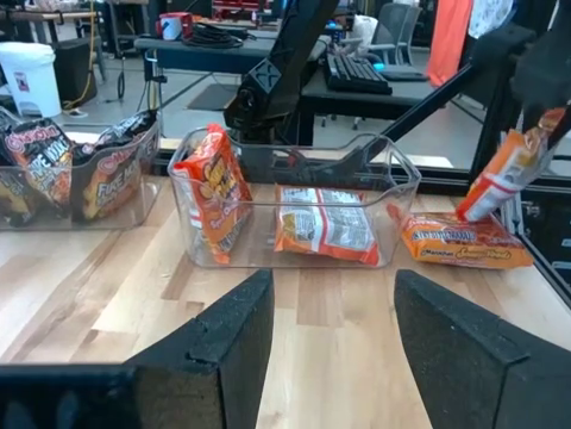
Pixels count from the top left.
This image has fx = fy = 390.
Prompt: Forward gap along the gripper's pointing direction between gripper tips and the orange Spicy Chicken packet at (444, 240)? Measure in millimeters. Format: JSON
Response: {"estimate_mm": 287}

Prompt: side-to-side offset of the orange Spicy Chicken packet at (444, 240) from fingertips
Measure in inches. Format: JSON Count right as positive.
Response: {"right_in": 5.7}

